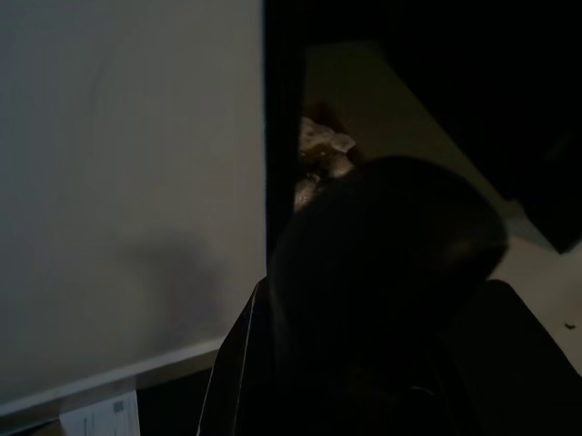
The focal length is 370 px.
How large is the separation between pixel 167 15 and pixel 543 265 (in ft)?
3.289

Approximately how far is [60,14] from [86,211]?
167 mm

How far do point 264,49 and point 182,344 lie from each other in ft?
1.637

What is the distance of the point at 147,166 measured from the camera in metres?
0.305

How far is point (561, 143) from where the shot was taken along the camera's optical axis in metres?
0.851

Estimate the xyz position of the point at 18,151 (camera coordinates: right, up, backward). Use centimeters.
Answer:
(-19.2, 4.5, -26.1)

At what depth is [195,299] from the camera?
0.498 metres

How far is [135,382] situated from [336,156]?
0.606m

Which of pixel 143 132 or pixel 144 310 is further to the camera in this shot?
pixel 144 310

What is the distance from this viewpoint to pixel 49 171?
0.923ft

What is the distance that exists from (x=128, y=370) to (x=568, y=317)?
3.005 feet

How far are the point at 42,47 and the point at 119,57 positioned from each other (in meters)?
0.041

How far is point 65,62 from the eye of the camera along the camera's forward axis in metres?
0.225

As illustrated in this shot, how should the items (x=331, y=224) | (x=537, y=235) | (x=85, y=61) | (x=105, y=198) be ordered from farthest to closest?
(x=537, y=235), (x=105, y=198), (x=85, y=61), (x=331, y=224)

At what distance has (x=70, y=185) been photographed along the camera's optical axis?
0.297 metres

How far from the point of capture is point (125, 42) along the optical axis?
226 mm

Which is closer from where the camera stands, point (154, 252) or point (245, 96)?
point (245, 96)

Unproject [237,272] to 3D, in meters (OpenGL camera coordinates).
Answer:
(-0.067, -0.076, -0.479)

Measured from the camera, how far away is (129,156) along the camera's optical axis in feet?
0.961

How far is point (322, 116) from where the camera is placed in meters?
0.974

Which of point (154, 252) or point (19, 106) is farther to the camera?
point (154, 252)

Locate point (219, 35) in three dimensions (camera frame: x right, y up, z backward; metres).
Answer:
(-0.045, 0.117, -0.241)

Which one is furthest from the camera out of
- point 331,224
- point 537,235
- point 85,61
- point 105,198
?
point 537,235
